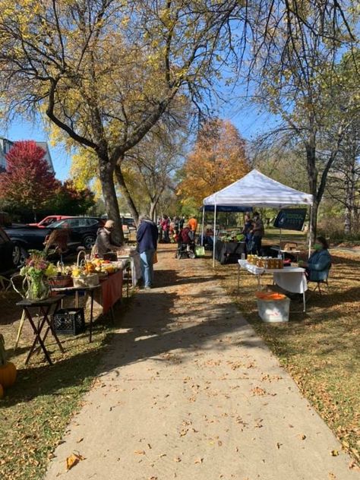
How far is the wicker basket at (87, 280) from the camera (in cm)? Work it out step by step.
Endpoints: (73, 282), (99, 279)
Real size ≈ 36.9 cm
Size in pixels = sqrt((99 - 73)^2 + (282 - 279)^2) = 26 px
Focal length ≈ 410 px
Distance from the camera = focal length * real size / size in pixels = 410 * 36.9 / 26 = 581.9 cm
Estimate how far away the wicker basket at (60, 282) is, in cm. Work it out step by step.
Endpoints: (49, 282), (72, 280)
Real size ≈ 32.2 cm
Size in pixels = sqrt((72 - 49)^2 + (282 - 280)^2) = 23 px
Distance from the camera = focal length * real size / size in pixels = 410 * 32.2 / 23 = 574.0 cm
